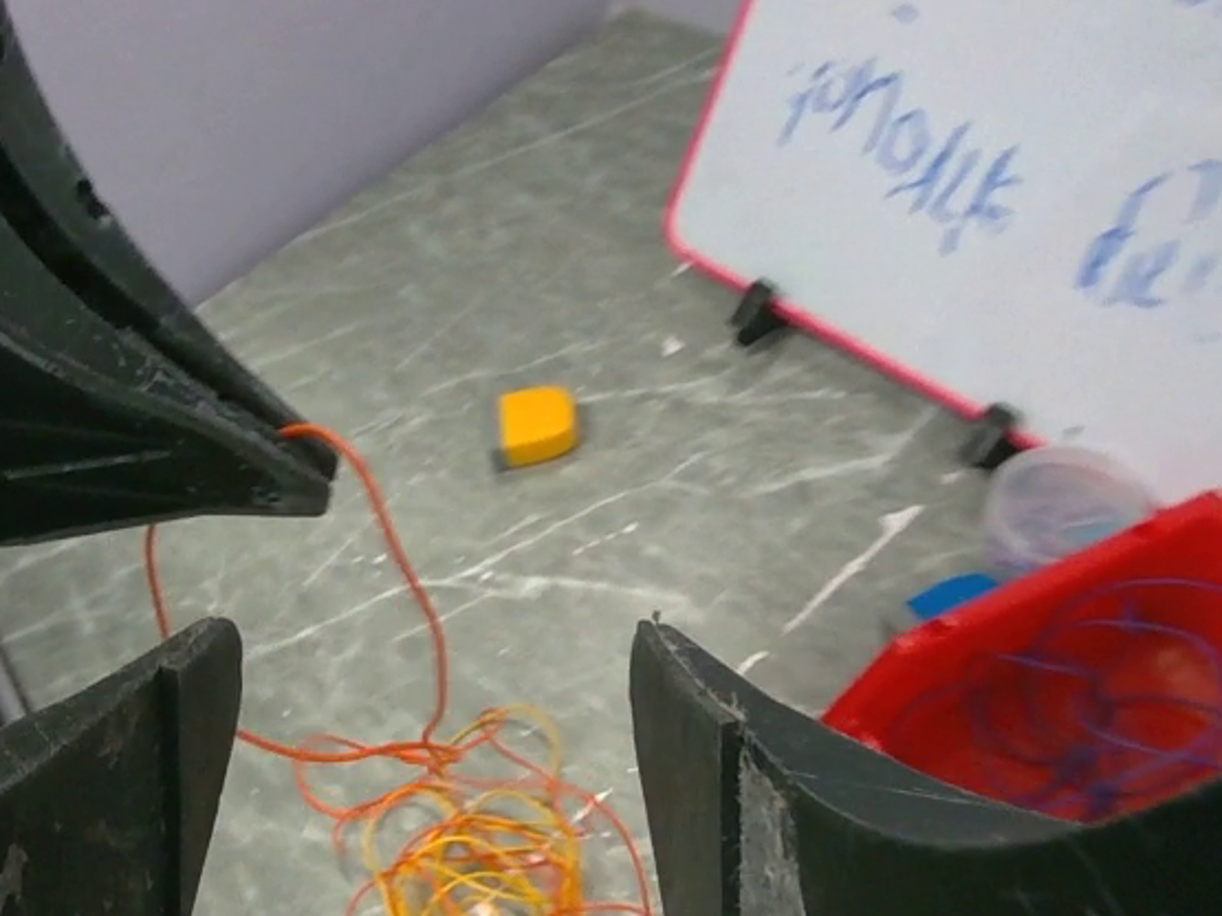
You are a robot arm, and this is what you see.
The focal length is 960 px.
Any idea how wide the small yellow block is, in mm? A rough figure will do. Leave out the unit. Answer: 46
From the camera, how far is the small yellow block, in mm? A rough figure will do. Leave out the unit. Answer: 562
